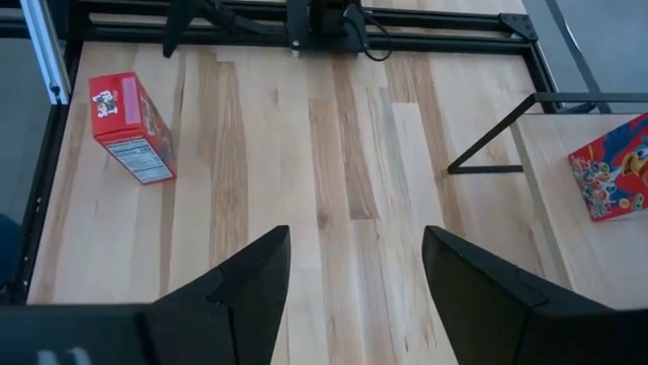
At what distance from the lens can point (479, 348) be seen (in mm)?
74

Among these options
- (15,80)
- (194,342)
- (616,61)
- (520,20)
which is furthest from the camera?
(616,61)

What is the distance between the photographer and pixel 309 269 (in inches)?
15.92

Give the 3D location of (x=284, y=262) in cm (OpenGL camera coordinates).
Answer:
(-1.2, -2.2, -9.3)

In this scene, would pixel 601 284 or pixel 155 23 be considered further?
pixel 155 23

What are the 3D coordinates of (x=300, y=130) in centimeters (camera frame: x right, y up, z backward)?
(-3.9, 7.8, -47.5)

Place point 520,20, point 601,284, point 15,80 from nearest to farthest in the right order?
point 601,284, point 15,80, point 520,20

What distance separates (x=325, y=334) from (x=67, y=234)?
32.3cm

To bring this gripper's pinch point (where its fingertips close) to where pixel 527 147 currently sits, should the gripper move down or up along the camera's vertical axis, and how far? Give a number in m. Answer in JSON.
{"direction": "up", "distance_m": 0.056}

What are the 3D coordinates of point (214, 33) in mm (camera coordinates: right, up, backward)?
(-173, 230, -498)

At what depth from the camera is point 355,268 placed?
1.355ft

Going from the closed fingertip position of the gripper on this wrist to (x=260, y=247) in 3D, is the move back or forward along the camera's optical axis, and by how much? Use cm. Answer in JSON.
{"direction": "back", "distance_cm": 2.3}

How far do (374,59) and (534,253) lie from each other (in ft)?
1.251

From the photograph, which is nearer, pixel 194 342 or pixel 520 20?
pixel 194 342

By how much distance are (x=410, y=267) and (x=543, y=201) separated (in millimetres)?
174

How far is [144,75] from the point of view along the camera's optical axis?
0.471 m

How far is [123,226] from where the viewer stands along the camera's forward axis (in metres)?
0.390

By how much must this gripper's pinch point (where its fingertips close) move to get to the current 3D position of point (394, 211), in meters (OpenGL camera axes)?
(0.081, -0.018, -0.340)

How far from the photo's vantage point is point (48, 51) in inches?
16.07

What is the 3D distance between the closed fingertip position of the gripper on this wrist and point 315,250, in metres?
0.313

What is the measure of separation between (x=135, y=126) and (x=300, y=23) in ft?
1.033

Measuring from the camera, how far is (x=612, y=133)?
29.2cm

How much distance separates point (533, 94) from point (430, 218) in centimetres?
19.9

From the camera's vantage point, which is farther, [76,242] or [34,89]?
[34,89]

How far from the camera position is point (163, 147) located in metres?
0.382

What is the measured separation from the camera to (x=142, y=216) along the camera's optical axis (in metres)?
0.398

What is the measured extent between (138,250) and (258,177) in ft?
0.547
